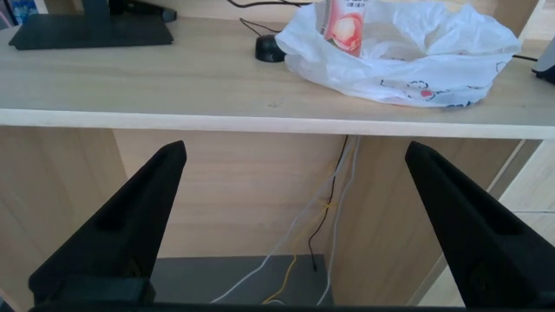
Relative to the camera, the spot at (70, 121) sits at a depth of 0.276m.
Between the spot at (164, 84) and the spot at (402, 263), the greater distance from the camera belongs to the spot at (402, 263).
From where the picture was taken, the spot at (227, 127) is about 0.288m away.
